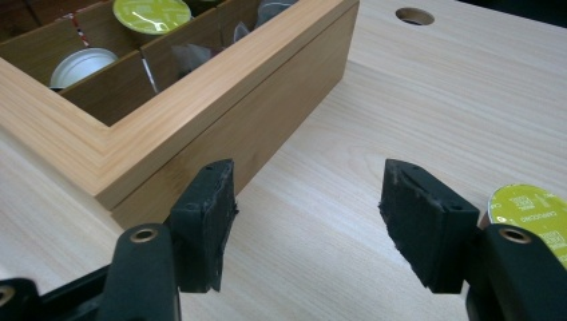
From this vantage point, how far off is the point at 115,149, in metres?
0.112 m.
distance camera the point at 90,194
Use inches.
3.9 in.
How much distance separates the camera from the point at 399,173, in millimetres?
89 mm.
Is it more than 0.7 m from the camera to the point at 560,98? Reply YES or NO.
NO.
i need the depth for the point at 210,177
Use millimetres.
86 mm.
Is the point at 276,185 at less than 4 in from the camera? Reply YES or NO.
NO.
